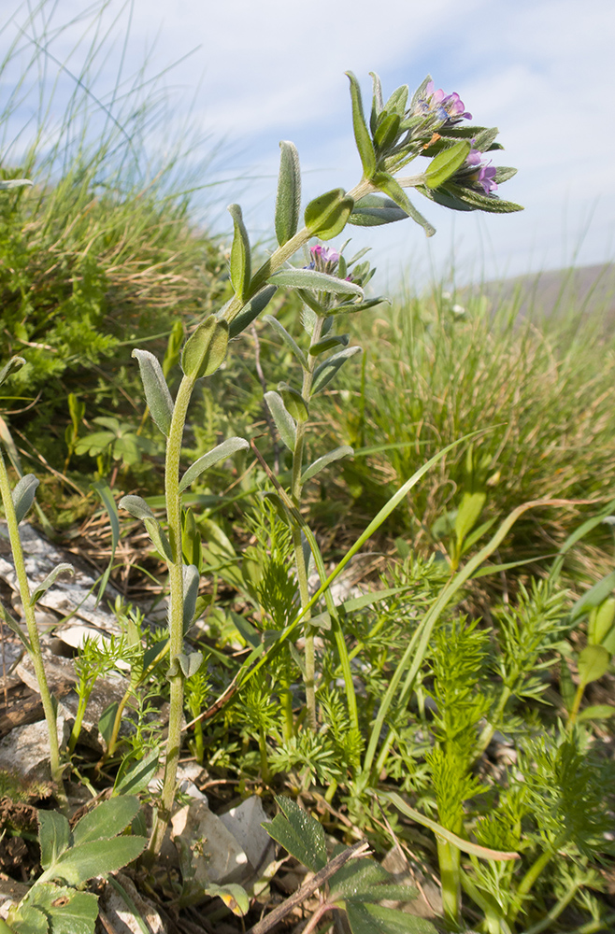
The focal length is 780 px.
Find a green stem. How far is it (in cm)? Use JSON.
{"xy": [175, 607], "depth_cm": 21.1}
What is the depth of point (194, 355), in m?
0.19
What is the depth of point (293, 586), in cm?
27.1
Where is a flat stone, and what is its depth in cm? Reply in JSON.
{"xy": [209, 845], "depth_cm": 24.2}
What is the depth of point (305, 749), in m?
0.25
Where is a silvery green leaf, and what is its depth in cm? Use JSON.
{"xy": [361, 130], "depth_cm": 19.5}
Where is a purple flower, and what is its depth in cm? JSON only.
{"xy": [440, 105], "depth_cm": 20.4}
